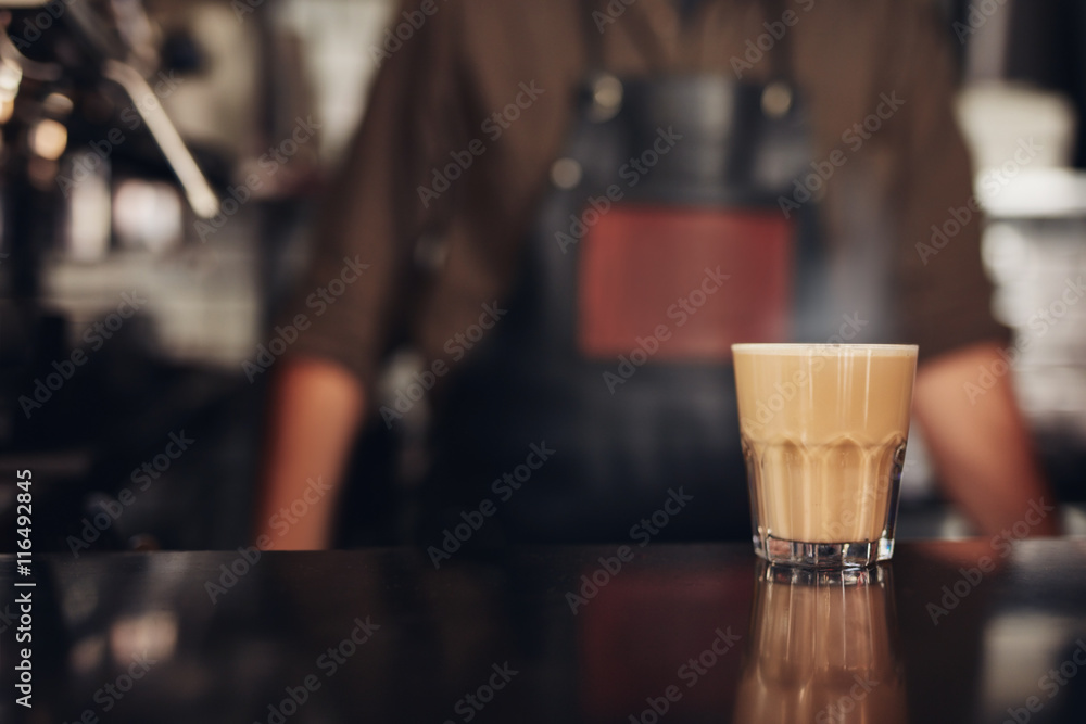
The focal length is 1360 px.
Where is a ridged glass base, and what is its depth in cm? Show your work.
Pixel: (823, 553)
Opposite edges: (754, 550), (893, 555)
Size in the image = √((893 - 754)² + (555 - 550)²) = 139 px
Real size ≈ 5.9 cm
Depth = focal length × real size / size in the image = 1360 × 5.9 / 139 = 57.7 cm
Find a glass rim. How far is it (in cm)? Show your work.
Pixel: (821, 346)
Opposite edges: (732, 346), (919, 346)
Size in the image = 919 - 732 = 187 px
Real size ≈ 8.0 cm
Depth = focal length × real size / size in the image = 1360 × 8.0 / 187 = 58.2 cm
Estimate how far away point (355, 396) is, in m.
0.954
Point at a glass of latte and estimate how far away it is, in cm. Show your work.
Pixel: (823, 448)
Opposite edges: (823, 344), (825, 566)
Size in the image = √((825 - 823)² + (566 - 344)²) = 222 px
Real size ≈ 9.5 cm
Depth = focal length × real size / size in the image = 1360 × 9.5 / 222 = 58.2 cm
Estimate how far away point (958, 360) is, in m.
0.990
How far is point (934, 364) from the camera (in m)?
0.999
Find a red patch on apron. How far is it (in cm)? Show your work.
Pixel: (682, 281)
Opposite edges: (578, 292), (791, 270)
Size in the image = √((791 - 578)² + (292 - 270)²) = 214 px
Real size ≈ 16.2 cm
Depth = focal length × real size / size in the image = 1360 × 16.2 / 214 = 103.0 cm
